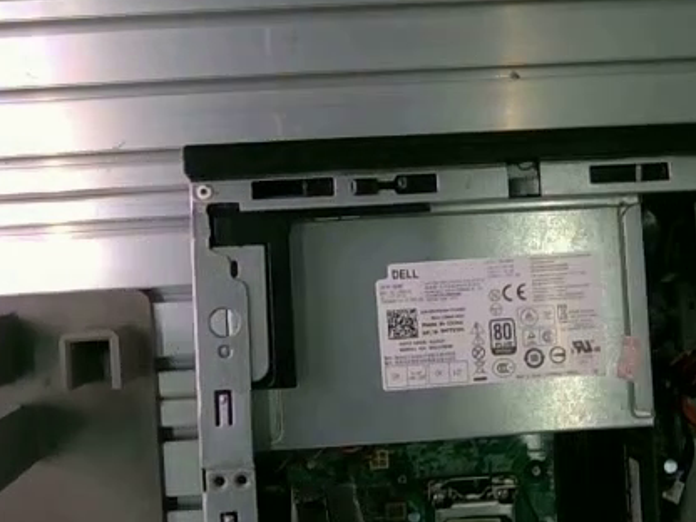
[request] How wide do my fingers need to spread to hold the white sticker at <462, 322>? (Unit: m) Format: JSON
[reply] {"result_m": 0.041}
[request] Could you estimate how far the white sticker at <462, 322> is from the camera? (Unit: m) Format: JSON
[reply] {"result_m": 0.223}
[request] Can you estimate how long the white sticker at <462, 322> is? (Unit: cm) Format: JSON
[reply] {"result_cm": 7.5}
